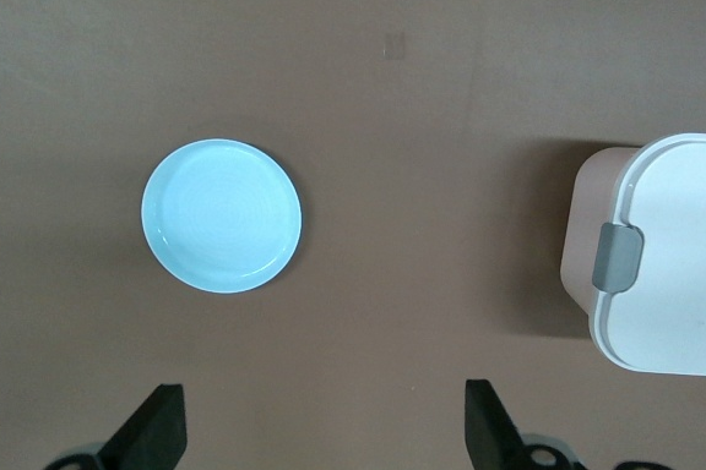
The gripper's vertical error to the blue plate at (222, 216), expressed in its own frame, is 22 millimetres up.
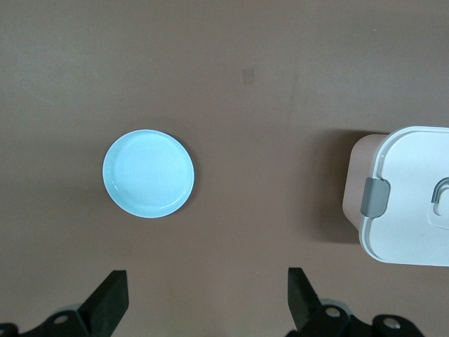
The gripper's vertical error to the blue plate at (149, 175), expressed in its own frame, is 19 millimetres up.
